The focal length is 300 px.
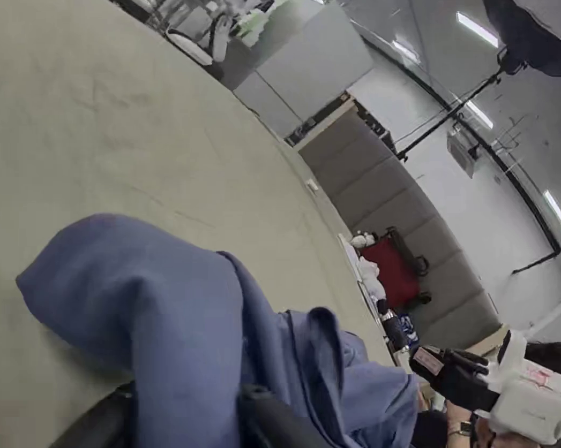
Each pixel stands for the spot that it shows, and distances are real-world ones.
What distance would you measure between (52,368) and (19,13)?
1.342 ft

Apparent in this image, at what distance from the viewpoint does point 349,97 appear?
4.815 m

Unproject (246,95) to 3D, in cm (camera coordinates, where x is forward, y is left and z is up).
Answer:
(322.5, 31.8, 143.8)

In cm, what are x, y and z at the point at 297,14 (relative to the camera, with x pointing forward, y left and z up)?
(304.6, -35.5, 239.1)

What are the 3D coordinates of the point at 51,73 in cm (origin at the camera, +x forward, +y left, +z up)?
(20.9, 20.3, 15.2)

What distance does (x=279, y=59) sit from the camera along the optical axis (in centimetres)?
303.8

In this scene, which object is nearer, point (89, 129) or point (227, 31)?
point (89, 129)

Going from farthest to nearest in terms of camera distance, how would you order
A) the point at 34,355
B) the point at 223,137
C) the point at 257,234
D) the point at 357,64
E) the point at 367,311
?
1. the point at 357,64
2. the point at 367,311
3. the point at 223,137
4. the point at 257,234
5. the point at 34,355

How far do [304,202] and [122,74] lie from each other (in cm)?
54.5

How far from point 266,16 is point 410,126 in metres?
4.680

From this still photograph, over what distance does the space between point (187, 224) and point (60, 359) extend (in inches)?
6.71

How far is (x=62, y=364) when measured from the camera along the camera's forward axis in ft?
0.320

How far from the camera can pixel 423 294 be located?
3.331 ft

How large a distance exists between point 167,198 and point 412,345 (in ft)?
3.437

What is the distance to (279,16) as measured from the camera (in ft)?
10.564

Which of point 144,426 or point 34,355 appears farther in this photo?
point 34,355

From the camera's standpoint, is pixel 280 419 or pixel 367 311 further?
pixel 367 311

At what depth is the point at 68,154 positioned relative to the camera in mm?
175

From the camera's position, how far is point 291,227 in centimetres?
54.6

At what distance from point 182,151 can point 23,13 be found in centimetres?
28.9

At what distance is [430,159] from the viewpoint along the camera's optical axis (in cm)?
667.5

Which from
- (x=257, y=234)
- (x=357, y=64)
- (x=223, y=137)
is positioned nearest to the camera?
(x=257, y=234)

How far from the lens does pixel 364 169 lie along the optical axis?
51.30 inches
